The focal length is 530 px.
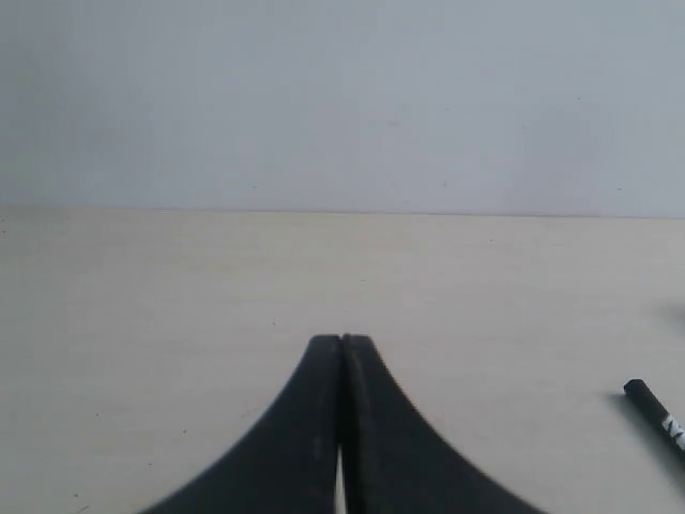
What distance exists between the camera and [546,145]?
0.661m

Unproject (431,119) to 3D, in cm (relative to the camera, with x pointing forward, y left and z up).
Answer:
(63.0, -10.9, 13.6)

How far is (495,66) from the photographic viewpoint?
0.605 meters

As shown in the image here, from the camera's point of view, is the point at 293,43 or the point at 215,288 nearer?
the point at 215,288

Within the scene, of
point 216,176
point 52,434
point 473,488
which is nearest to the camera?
point 473,488

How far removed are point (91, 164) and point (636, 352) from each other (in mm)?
603

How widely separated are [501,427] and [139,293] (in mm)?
337

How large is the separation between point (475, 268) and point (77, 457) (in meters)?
0.408

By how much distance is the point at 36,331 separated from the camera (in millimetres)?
443

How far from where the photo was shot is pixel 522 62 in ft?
1.982

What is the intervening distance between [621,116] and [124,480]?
0.645 m

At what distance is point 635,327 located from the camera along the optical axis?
49.1cm

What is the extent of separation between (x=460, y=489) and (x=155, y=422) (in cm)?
34.4

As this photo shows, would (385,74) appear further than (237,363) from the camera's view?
Yes

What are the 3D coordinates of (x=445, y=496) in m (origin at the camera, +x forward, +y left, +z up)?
(0.062, -0.012, -0.031)

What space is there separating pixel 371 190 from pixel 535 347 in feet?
0.968

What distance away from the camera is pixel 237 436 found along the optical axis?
35.4 centimetres

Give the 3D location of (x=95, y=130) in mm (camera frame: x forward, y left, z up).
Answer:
(606, 279, 118)

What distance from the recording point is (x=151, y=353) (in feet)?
1.392

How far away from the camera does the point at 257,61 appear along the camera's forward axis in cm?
57.9

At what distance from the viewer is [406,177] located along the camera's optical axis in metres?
0.668

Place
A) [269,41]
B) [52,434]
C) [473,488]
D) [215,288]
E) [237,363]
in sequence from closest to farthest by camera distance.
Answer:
[473,488]
[52,434]
[237,363]
[215,288]
[269,41]

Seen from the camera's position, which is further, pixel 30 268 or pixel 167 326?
pixel 30 268
